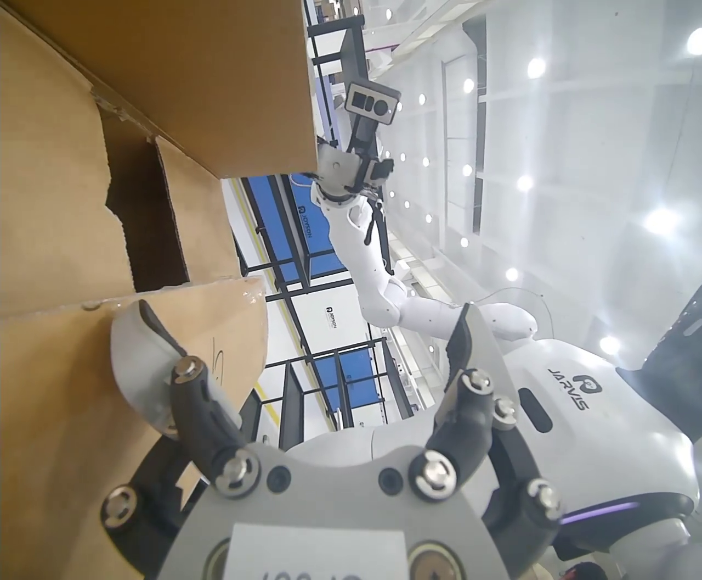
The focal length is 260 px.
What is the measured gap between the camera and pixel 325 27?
0.657 m

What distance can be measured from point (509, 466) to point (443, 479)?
0.030 meters

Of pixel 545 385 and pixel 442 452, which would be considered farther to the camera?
pixel 545 385

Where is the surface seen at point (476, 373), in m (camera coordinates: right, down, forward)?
(0.043, 0.024, 0.079)

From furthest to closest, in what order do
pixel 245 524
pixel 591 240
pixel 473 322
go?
pixel 591 240 > pixel 473 322 > pixel 245 524

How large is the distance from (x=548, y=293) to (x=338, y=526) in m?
4.894

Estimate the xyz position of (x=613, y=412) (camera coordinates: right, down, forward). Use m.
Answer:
(0.352, 0.148, 0.303)

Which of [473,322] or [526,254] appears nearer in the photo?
[473,322]

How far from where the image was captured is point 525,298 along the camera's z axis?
4063 mm

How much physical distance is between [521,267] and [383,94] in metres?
4.793

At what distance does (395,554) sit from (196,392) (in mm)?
60

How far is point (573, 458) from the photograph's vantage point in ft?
0.977

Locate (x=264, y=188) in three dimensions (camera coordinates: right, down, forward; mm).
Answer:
(-742, -1106, 2712)

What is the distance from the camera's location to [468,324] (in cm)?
10.7

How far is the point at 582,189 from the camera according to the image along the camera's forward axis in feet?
9.998

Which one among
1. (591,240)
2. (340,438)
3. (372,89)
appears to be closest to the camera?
(372,89)

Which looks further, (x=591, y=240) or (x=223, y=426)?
(x=591, y=240)

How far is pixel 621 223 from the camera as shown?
108.83 inches

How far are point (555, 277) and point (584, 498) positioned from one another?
14.727ft

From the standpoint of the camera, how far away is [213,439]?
64 millimetres

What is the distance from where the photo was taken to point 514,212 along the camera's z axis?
3971mm

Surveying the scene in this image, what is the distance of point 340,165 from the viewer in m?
0.324

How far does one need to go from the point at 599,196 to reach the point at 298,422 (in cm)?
409.5
